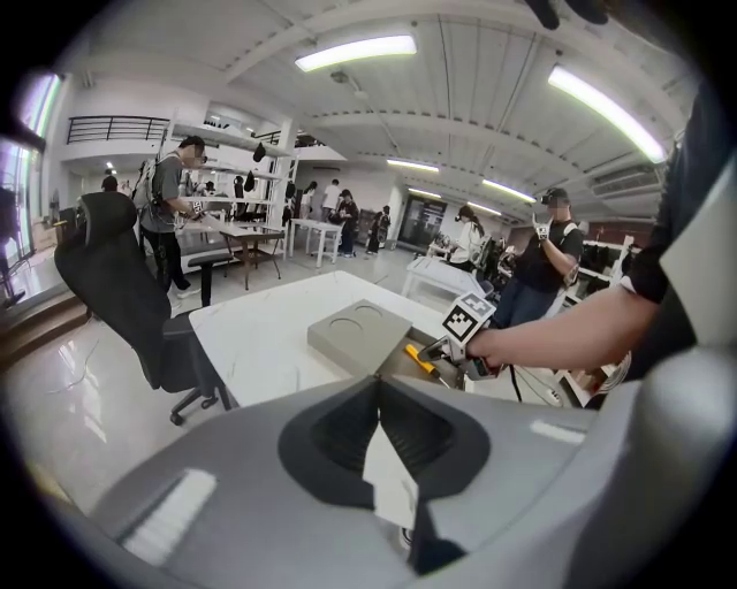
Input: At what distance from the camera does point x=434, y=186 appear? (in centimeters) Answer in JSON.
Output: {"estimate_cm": 479.2}
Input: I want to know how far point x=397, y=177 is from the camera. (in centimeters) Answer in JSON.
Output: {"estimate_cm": 463.7}
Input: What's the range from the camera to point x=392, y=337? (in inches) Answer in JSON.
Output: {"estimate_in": 16.6}
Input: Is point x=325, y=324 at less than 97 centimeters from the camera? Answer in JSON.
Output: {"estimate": true}
